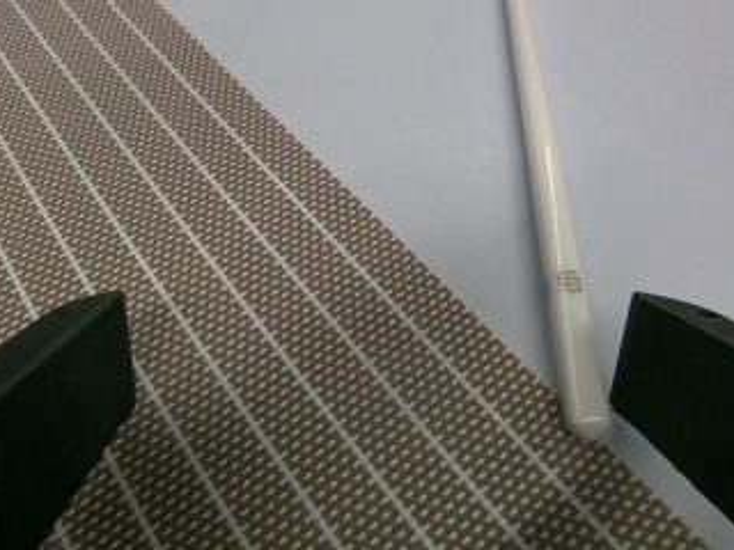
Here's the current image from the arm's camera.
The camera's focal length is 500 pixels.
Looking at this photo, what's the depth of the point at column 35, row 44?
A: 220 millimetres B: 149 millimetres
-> B: 149 millimetres
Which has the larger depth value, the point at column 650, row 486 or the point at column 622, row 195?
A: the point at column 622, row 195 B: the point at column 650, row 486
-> A: the point at column 622, row 195
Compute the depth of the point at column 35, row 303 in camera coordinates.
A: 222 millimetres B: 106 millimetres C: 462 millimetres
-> B: 106 millimetres
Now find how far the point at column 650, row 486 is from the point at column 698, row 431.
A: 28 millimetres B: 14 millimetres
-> A: 28 millimetres
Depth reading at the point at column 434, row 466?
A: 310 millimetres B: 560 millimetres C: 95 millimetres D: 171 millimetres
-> C: 95 millimetres
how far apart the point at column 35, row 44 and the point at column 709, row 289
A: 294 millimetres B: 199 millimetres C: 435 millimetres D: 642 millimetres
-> B: 199 millimetres
